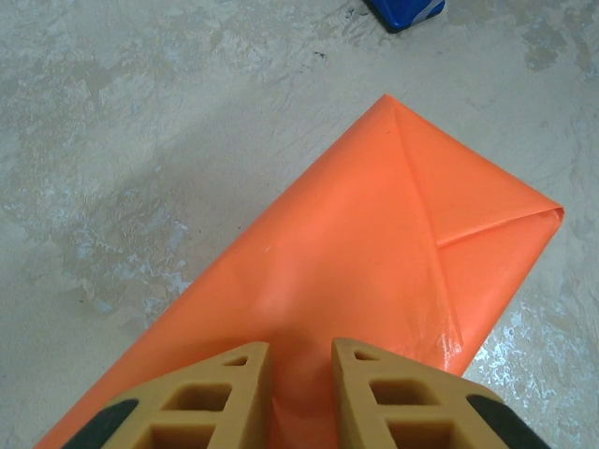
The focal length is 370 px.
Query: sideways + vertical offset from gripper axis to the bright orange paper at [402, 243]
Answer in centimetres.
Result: right: 2.9 centimetres, up: 2.2 centimetres
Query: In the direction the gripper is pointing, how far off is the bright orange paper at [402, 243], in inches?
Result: 0.7 inches
